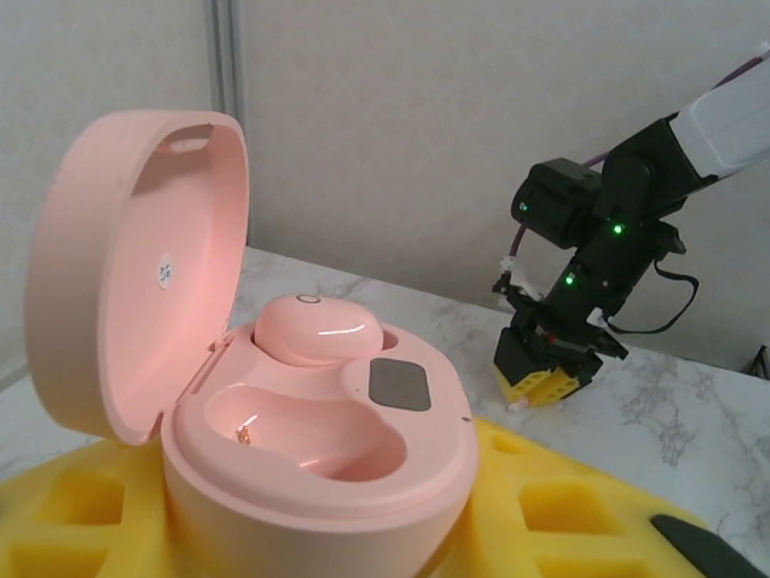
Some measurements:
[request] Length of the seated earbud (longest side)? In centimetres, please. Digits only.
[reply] 2.1
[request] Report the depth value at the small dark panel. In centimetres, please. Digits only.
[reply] 7.8
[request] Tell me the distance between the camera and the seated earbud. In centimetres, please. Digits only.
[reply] 8.6
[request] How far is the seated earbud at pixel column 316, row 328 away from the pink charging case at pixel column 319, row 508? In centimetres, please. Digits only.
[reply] 3.6
